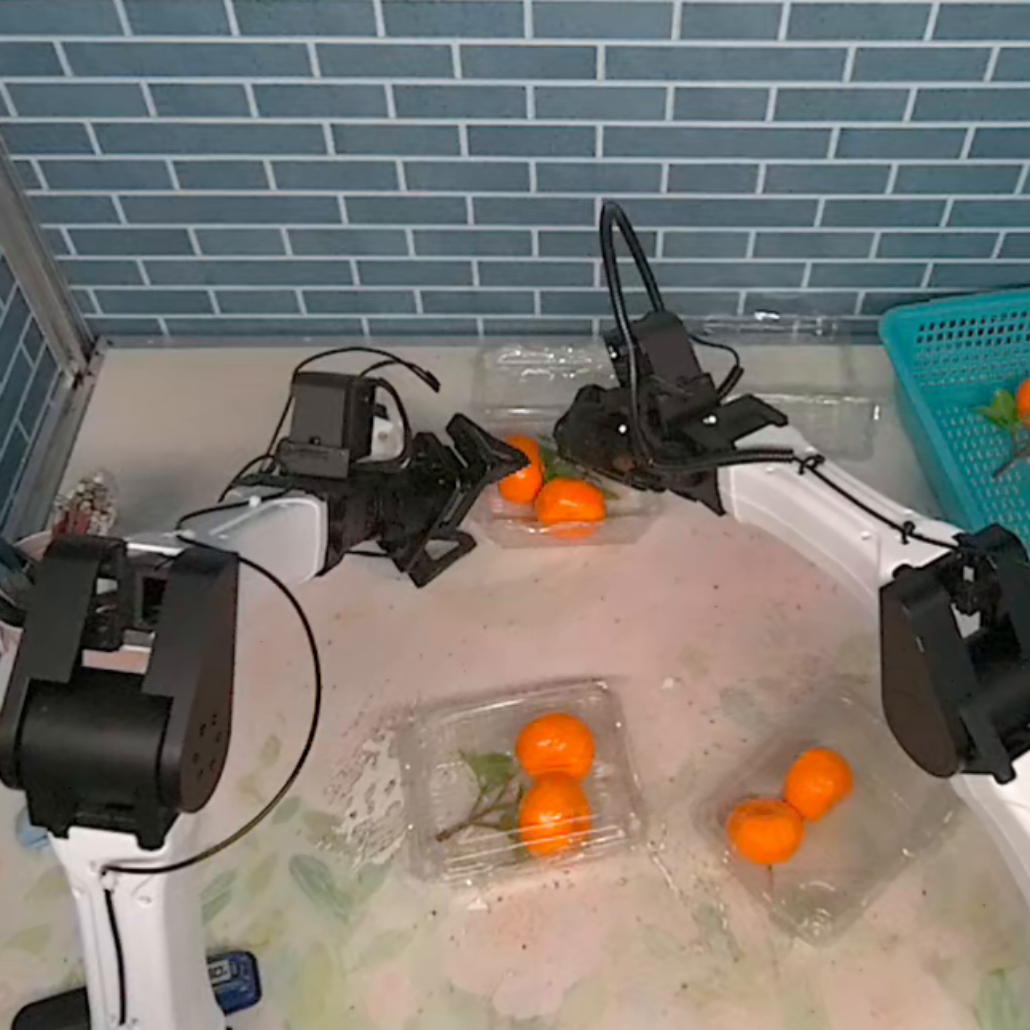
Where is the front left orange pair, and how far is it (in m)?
(539, 793), 0.866 m
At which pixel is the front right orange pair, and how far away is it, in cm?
(767, 831), 85.6 cm
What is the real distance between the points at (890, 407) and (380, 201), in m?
0.536
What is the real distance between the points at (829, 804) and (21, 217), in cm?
90.2
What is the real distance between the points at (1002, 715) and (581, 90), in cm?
64.3
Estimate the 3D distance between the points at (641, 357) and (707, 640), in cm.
28.9
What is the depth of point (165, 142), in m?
1.078
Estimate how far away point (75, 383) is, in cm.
126.3
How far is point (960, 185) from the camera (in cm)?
112.0
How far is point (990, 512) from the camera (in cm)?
110.4
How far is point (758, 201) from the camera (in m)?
1.134
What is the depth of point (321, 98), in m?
1.043
